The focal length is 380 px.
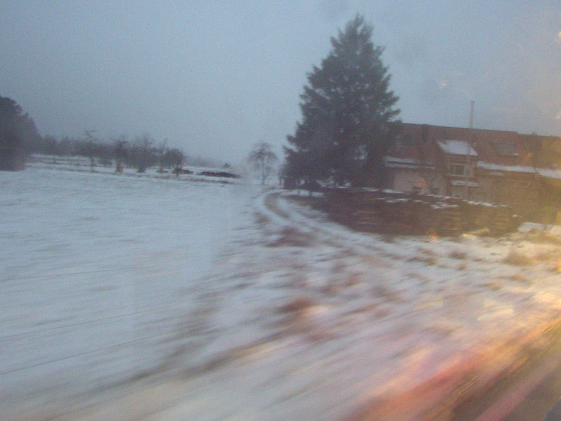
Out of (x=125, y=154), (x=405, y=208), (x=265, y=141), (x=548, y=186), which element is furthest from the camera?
(x=125, y=154)

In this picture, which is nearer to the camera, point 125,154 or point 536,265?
point 536,265

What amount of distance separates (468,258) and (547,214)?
16.7 meters

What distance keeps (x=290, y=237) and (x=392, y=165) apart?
27.8m

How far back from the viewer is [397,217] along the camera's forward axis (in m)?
17.6

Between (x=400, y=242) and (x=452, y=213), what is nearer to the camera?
(x=400, y=242)

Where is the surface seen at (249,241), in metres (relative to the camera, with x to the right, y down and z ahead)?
(-0.91, 0.87, 11.13)

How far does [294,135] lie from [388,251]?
2825cm

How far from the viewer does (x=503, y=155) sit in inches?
1546

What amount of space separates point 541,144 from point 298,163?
83.3 ft

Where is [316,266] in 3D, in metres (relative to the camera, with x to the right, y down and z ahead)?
(0.88, 1.31, 9.36)

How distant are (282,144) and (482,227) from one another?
2138 cm

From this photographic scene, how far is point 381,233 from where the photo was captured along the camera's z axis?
16.6m

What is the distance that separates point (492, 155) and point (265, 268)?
37959 mm

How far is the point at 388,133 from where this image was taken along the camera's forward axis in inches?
1423

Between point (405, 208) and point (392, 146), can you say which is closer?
point (405, 208)

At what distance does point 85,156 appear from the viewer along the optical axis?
5855cm

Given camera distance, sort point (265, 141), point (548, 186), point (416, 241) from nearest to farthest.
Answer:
1. point (416, 241)
2. point (548, 186)
3. point (265, 141)

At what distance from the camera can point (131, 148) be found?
7131 centimetres

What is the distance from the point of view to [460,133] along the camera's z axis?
4110 cm

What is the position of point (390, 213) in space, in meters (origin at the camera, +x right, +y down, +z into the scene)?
(4.99, 0.12, 17.62)

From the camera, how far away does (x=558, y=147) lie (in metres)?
40.7

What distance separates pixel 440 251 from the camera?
13209 mm
